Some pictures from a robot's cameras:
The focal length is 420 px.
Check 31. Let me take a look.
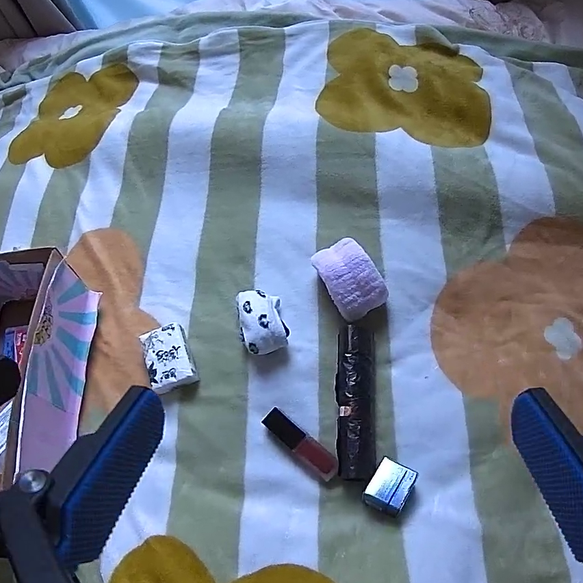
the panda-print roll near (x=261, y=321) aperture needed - 4.2 cm
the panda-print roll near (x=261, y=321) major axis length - 6.4 cm
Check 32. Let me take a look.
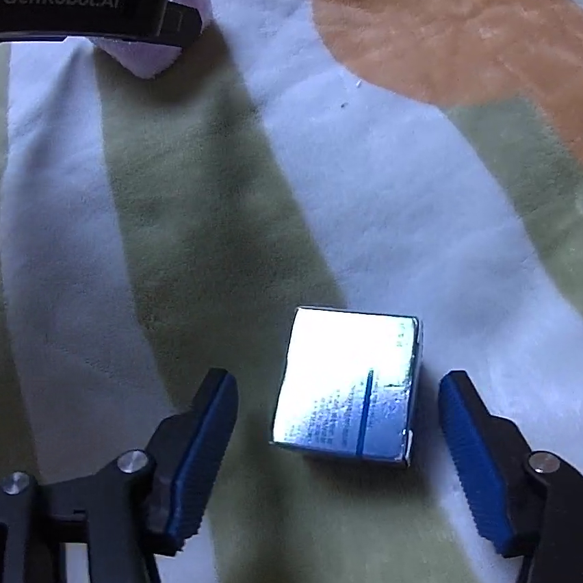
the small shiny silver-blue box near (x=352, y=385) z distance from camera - 10.3 cm
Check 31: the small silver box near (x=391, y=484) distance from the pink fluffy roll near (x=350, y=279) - 19.3 cm
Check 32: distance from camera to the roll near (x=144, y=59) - 15.8 cm
